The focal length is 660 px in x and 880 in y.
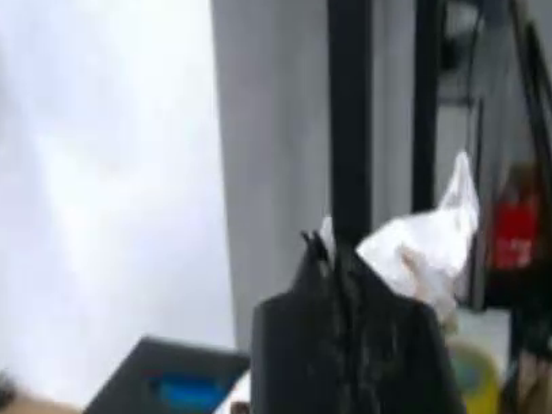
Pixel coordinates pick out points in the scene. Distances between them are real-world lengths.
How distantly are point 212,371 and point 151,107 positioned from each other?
0.210m

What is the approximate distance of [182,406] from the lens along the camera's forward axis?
2.093ft

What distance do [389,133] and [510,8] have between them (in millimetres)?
1387

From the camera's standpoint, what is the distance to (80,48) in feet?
2.188

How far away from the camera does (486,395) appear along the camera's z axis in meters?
0.890

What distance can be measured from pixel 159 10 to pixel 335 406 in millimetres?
554

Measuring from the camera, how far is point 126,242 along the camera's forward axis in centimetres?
71.1

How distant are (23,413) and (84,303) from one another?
0.153 meters

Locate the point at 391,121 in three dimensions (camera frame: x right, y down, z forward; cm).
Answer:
(21.9, -12.0, 126.8)

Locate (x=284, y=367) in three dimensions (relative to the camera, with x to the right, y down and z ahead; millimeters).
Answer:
(1, 21, 113)

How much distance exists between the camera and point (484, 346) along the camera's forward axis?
3.611 feet

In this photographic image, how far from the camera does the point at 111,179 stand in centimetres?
69.5

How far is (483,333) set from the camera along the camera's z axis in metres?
1.150

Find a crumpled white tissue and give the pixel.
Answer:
(421,247)

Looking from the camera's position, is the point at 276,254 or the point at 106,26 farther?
the point at 276,254

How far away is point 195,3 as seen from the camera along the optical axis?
23.89 inches
